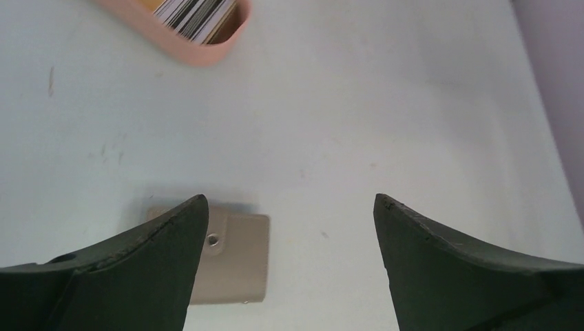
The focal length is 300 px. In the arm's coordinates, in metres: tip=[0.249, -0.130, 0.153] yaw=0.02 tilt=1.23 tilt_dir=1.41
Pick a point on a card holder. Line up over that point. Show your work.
Card holder: pixel (232, 272)
Going straight down, the gripper lands at: (227, 226)
Gap right in the image ~ 0.006 m
Gap up in the image ~ -0.038 m
Image right, in the arm's axes = (cos(yaw), sin(yaw)) = (cos(0.02), sin(0.02)) = (1.000, 0.020)
Image up, in the arm's axes = (-sin(yaw), cos(yaw)) = (-0.020, 1.000)
Move = gap right * image right + gap up * image up = 0.006 * (1.000, 0.020) + (-0.038) * (-0.020, 1.000) = (0.007, -0.038) m
Goal = tip + move = (0.249, -0.130) + (0.007, -0.038) = (0.256, -0.168) m
Length of the move = sqrt(0.007**2 + (-0.038)**2) = 0.039 m
Lined up to begin with (within 0.02 m)? 0.039 >= 0.02, so no
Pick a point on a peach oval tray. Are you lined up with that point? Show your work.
Peach oval tray: pixel (195, 54)
Going straight down, the gripper lands at: (227, 226)
Gap right in the image ~ -0.042 m
Gap up in the image ~ 0.158 m
Image right, in the arm's axes = (cos(yaw), sin(yaw)) = (cos(0.02), sin(0.02)) = (1.000, 0.020)
Image up, in the arm's axes = (-sin(yaw), cos(yaw)) = (-0.020, 1.000)
Move = gap right * image right + gap up * image up = -0.042 * (1.000, 0.020) + 0.158 * (-0.020, 1.000) = (-0.045, 0.157) m
Goal = tip + move = (0.249, -0.130) + (-0.045, 0.157) = (0.204, 0.027) m
Length of the move = sqrt((-0.045)**2 + 0.157**2) = 0.163 m
Lined up (within 0.02 m)? 0.163 >= 0.02, so no
